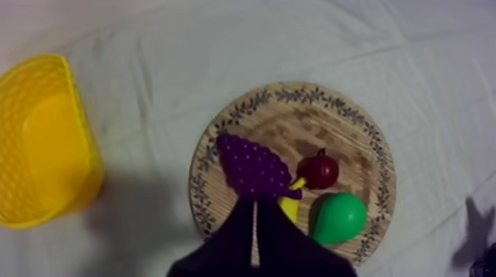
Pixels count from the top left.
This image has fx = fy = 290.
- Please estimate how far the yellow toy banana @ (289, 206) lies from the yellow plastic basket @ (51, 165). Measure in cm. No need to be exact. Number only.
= 38
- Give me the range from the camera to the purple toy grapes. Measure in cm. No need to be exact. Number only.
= 37
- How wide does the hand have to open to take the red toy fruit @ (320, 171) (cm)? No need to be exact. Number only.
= 5
